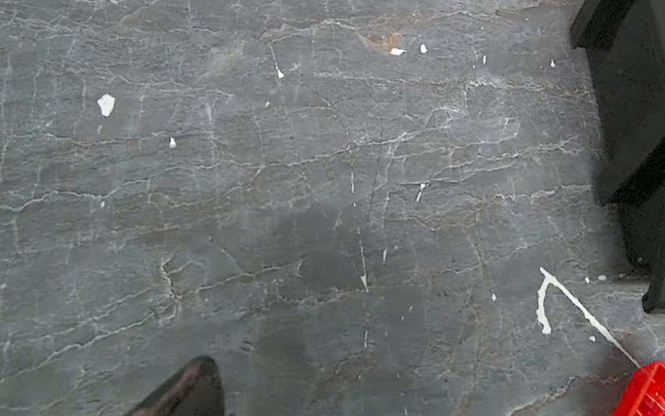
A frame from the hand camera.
Along the camera's viewing axis, pixel <215, 201> is 24.1 cm out.
The photo places pixel <434, 393> at a depth of 20.8 cm.
The range from the camera to pixel <211, 139> is 25.2 cm.
